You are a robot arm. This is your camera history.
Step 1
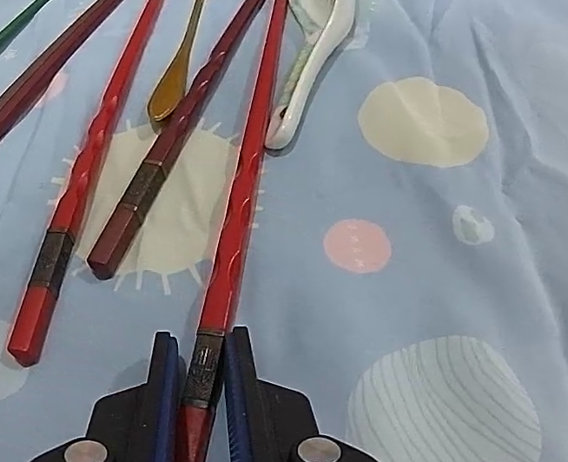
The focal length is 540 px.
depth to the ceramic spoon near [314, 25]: 21.1 cm
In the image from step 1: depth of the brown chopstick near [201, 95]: 18.4 cm
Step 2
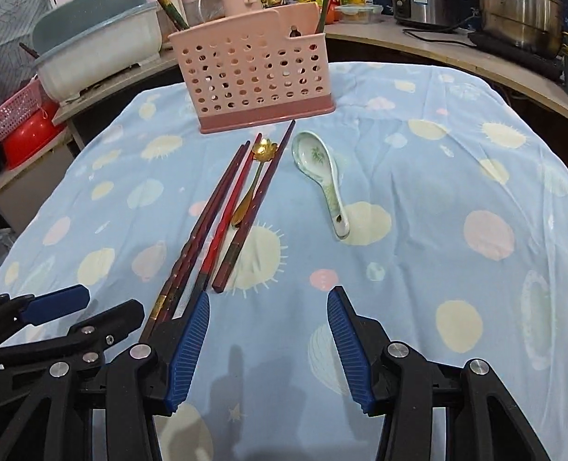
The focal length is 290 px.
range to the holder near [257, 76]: 31.1 cm
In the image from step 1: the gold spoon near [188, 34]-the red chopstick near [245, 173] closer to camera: The red chopstick
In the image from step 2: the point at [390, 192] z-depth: 23.0 cm
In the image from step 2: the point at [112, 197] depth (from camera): 29.5 cm
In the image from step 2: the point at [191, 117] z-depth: 41.3 cm
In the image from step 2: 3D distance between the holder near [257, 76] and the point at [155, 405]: 34.1 cm
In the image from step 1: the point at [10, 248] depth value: 14.6 cm
